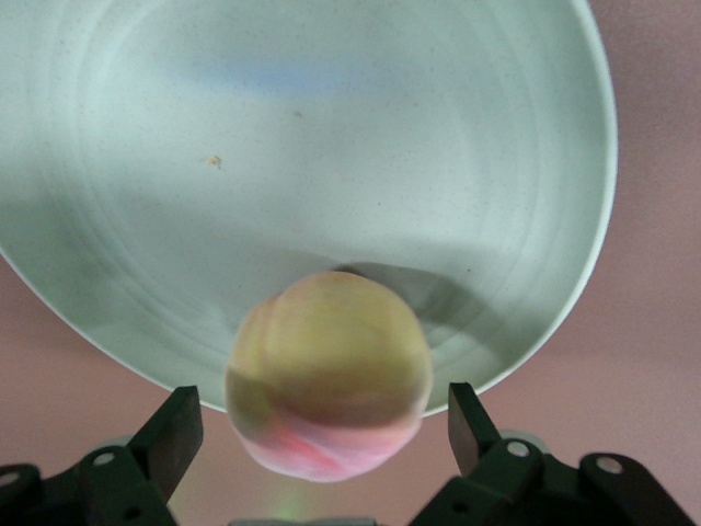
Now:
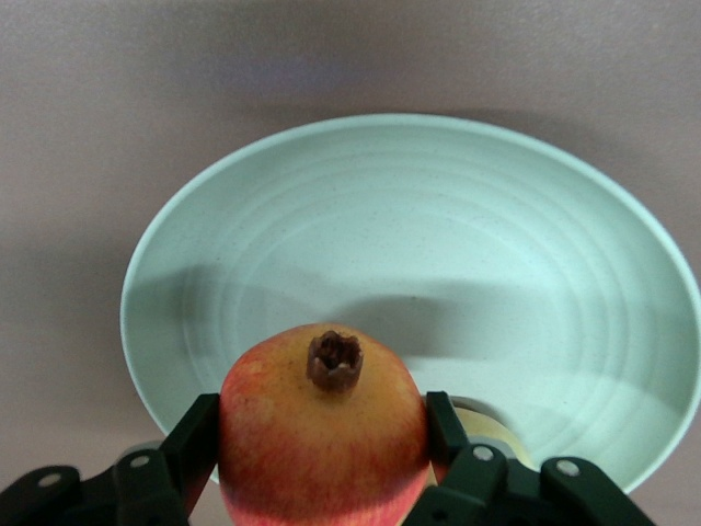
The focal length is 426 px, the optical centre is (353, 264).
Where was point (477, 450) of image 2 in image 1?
on the gripper
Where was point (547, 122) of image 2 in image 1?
out of view
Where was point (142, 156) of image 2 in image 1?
out of view
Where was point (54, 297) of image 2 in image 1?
out of view
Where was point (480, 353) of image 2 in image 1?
[373, 197]
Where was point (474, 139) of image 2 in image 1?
out of view
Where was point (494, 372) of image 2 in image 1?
[390, 224]
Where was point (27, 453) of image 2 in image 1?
out of view
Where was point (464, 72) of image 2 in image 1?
out of view
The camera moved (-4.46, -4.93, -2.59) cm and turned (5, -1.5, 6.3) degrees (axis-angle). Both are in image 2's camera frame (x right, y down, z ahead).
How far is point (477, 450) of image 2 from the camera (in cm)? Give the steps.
Same point in image 1: it moves with the camera, so can't triangulate
Depth ≈ 11.5 cm
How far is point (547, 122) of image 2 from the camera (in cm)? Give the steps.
Same point in image 1: out of view, so can't triangulate
Depth ≈ 13.4 cm
